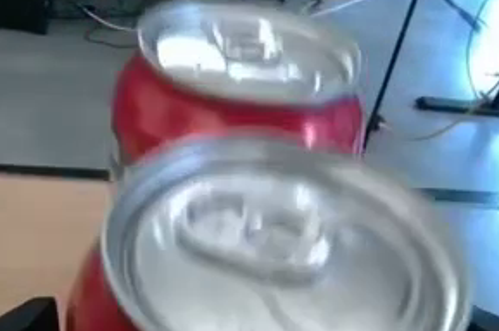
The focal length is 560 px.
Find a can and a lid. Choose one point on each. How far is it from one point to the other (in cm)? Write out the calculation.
Can: at (266, 314), depth ≈ 7.8 cm
Lid: at (282, 262), depth ≈ 8.2 cm
Gap in the image plane ≈ 0.7 cm
Depth gap = 8.2 - 7.8 = 0.4 cm
Straight-line distance = √(gap in the image plane² + depth gap²) = √(0.7² + 0.4²) = 0.8 cm
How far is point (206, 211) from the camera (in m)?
0.087
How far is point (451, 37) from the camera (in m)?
3.181
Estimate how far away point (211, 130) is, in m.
0.118
